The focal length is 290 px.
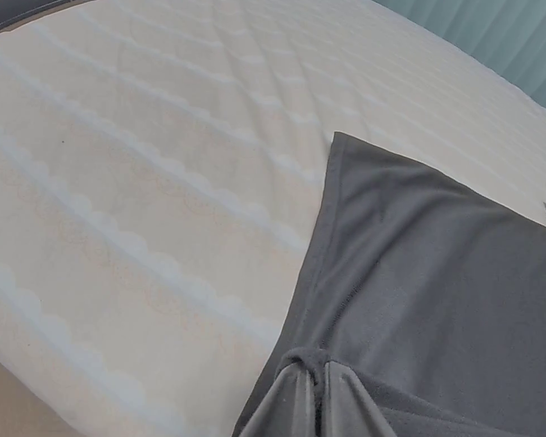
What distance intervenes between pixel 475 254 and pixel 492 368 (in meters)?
0.125

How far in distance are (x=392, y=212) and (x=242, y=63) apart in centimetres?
28.9

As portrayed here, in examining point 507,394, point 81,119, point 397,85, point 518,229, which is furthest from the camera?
point 397,85

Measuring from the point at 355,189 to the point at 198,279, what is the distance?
16.5 centimetres

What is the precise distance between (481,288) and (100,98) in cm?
44.6

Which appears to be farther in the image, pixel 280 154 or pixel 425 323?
pixel 280 154

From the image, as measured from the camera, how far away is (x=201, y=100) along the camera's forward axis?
31.5 centimetres

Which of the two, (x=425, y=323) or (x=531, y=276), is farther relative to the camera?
(x=531, y=276)

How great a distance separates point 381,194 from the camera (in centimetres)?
27.8

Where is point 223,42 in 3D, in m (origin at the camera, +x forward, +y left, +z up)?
(0.412, 0.083, 0.270)

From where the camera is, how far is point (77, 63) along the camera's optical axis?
31.5 cm

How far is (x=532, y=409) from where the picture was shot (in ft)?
0.539

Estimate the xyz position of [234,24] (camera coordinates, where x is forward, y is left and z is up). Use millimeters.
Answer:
(462, 77, 340)

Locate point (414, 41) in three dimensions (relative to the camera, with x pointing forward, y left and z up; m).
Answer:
(0.752, -0.426, 0.559)

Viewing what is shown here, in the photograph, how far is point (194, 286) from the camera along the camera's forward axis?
0.196 meters

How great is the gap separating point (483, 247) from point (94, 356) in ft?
1.217

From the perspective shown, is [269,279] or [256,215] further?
[256,215]

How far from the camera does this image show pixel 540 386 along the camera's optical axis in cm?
17.9

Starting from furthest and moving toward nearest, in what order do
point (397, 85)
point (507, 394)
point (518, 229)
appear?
point (397, 85)
point (518, 229)
point (507, 394)

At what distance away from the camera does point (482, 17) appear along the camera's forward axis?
1.039 meters

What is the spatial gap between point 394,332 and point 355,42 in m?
0.613

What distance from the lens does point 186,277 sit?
19.8cm

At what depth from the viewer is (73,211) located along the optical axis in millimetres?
205
